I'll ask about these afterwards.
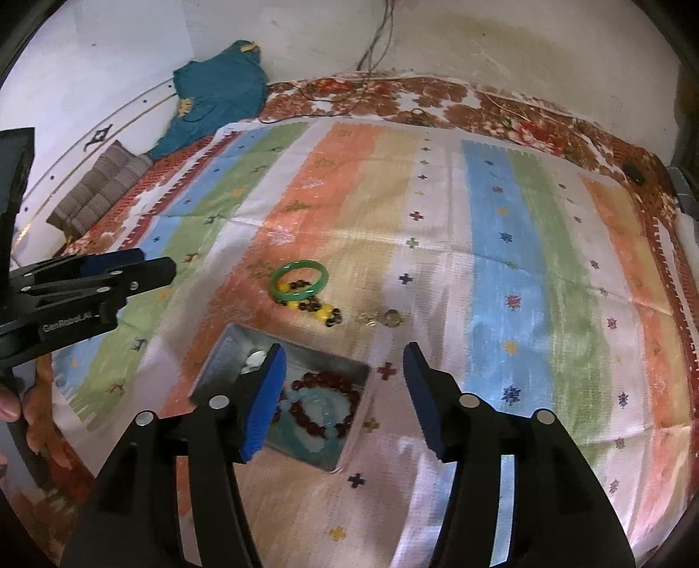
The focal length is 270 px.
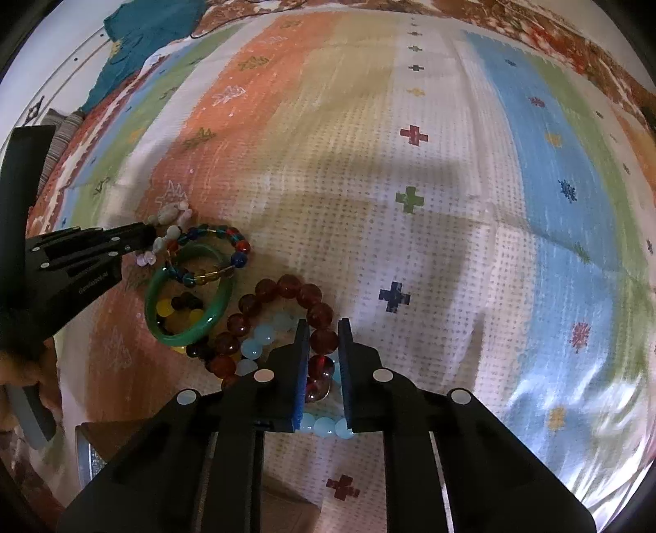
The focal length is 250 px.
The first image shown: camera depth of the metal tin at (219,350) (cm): 22.3
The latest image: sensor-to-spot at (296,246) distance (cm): 14.4
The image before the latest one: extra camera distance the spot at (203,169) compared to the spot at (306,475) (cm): 35.7
